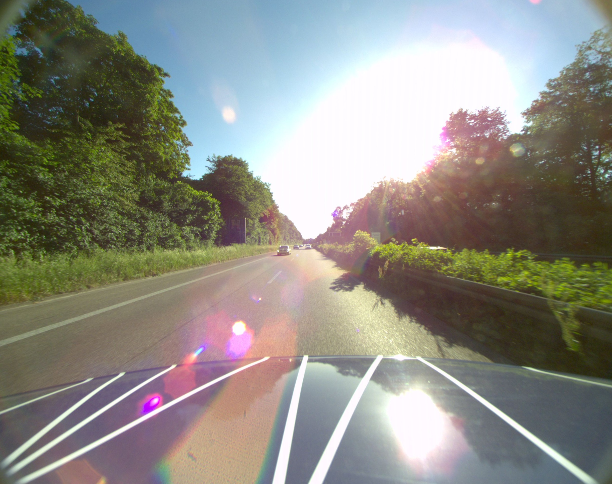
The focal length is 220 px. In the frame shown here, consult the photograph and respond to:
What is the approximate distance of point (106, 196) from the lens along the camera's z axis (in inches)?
541

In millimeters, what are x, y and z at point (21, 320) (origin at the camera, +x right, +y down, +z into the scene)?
(-6914, 1914, 5318)

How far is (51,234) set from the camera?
33.3ft

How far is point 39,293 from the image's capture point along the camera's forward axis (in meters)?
6.87

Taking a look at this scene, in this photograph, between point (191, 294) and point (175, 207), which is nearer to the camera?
point (191, 294)

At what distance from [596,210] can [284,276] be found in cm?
2300

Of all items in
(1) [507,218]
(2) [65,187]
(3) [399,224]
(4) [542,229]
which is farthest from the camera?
(3) [399,224]

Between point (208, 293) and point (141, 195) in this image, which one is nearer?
point (208, 293)

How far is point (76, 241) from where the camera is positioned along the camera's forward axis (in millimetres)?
11072

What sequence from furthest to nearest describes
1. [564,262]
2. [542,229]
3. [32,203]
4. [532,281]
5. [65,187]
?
[542,229] → [564,262] → [65,187] → [32,203] → [532,281]

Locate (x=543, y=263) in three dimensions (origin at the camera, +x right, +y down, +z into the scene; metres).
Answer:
(17.38, 1.61, 16.00)

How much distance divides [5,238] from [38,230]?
1351mm

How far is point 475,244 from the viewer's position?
83.8ft

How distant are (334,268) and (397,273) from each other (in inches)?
280

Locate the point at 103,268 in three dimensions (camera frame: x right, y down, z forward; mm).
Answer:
(-8685, 1153, 9429)

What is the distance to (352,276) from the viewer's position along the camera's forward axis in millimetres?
10924

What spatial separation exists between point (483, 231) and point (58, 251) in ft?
117

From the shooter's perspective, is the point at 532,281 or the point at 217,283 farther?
the point at 217,283

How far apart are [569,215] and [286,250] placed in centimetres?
2826

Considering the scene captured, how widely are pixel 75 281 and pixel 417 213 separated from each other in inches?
1974

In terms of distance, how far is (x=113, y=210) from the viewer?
1368cm

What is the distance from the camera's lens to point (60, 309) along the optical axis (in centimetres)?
625

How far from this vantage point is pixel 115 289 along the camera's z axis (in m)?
9.02
